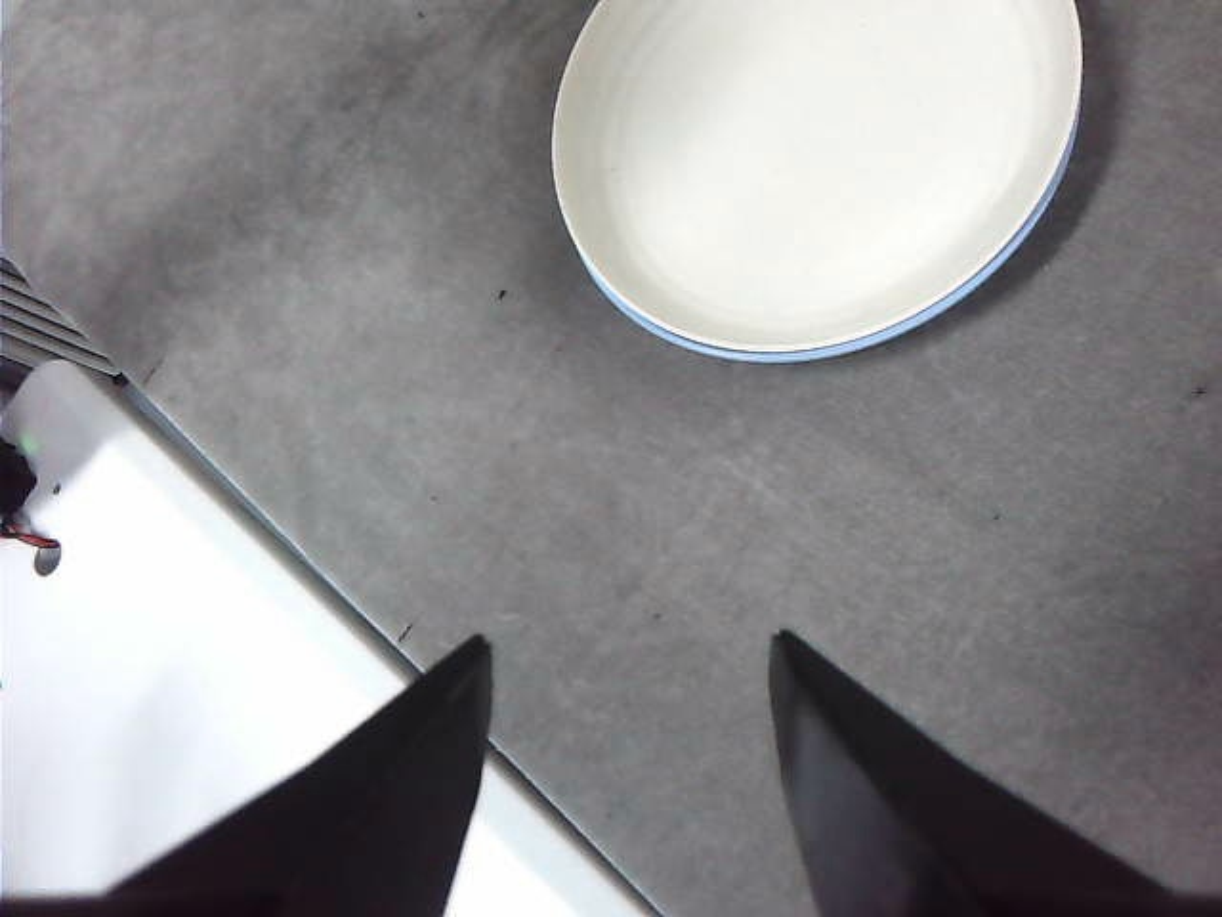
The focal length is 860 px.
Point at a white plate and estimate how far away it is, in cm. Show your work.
Location: (821, 161)
Edges: (554, 181), (1060, 181)
Size in pixels = 1060 - 554 = 506 px
Real size ≈ 19.5 cm
Distance from the camera = focal length × real size / size in pixels = 860 × 19.5 / 506 = 33.1 cm
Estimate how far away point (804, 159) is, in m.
0.353
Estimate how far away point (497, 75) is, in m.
0.433
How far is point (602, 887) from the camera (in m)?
0.315
